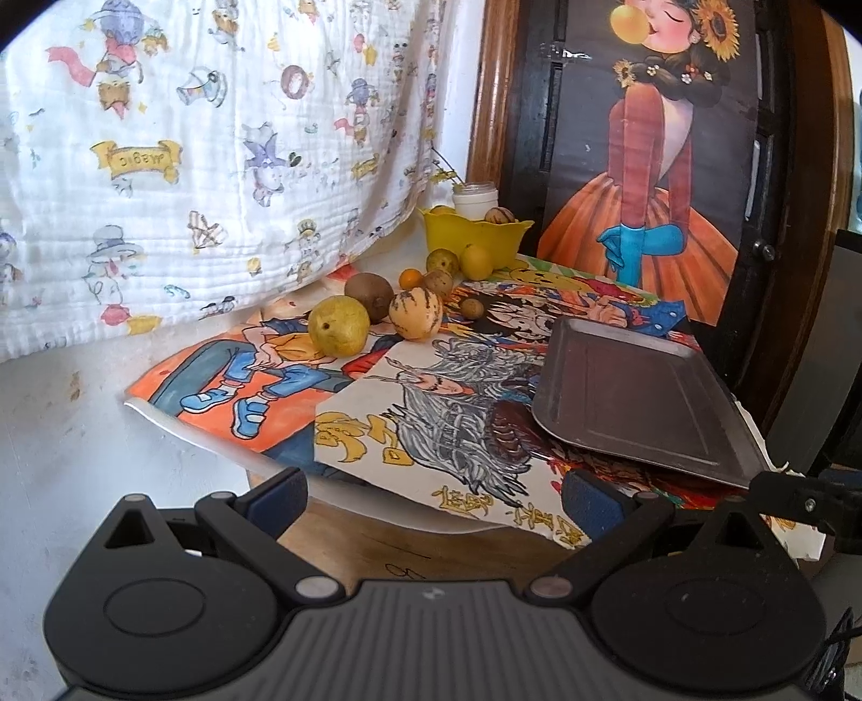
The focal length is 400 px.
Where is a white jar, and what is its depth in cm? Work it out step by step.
Location: (474, 193)
Opposite edges: (453, 202), (498, 201)
Span in the image = √((498 - 453)² + (202 - 201)²) = 45 px
Physical span ≈ 7.7 cm
Depth = focal length · physical span / span in the image = 400 · 7.7 / 45 = 68.4 cm
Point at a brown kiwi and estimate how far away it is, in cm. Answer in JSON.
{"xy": [368, 289], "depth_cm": 40.6}
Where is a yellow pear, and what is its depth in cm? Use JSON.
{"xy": [339, 326], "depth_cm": 30.8}
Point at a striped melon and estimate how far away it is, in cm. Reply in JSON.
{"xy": [415, 314], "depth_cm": 36.8}
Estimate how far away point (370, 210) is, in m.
0.51
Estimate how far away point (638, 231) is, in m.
0.92
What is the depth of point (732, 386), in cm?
100.7
